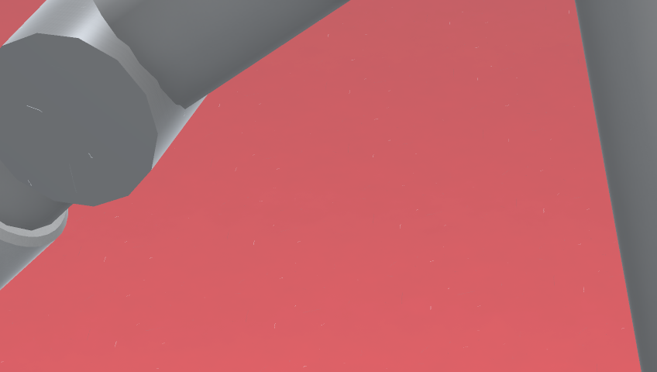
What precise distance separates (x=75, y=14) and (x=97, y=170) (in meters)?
0.061

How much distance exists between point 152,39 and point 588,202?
2.082m

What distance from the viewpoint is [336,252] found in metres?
2.681

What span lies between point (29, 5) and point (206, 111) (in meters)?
0.514

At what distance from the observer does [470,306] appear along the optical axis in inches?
100.73

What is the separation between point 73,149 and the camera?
76.1 centimetres

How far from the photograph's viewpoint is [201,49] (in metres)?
0.735

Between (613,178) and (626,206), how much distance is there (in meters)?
0.011

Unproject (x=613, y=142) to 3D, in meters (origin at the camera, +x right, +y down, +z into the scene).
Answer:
(0.101, -0.015, 0.702)

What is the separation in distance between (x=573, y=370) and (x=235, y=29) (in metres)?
1.761

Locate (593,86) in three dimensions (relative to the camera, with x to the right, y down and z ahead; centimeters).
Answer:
(9.4, -3.5, 70.0)

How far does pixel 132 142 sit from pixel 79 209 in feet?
6.772

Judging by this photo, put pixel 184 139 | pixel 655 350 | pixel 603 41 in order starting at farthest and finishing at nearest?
pixel 184 139
pixel 655 350
pixel 603 41

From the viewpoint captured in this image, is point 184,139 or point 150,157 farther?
point 184,139

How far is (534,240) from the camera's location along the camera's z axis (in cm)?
269.2

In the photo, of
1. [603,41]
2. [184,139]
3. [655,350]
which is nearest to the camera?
[603,41]

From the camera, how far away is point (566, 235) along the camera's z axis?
2.702 m

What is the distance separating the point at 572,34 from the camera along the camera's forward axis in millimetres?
3234

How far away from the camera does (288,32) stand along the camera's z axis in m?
0.731

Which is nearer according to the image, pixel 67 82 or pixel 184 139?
pixel 67 82

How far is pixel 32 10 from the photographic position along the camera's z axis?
3372mm

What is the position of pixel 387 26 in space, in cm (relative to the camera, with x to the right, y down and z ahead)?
(9.8, -26.4, 327.8)
